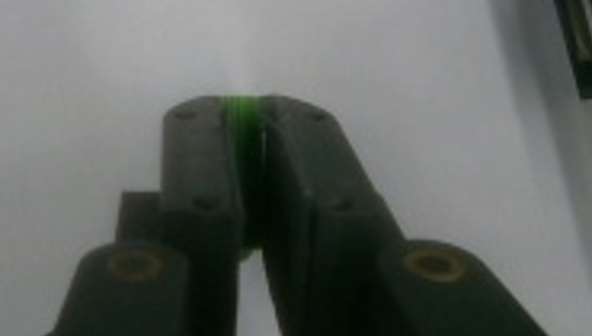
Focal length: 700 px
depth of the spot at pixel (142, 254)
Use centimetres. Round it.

7

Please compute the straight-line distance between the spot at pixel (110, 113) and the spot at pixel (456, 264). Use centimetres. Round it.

7

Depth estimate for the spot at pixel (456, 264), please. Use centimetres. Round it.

7

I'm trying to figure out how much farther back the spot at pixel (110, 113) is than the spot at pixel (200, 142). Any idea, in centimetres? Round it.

4

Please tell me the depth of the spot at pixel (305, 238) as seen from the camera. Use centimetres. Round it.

7

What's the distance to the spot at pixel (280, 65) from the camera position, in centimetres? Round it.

13

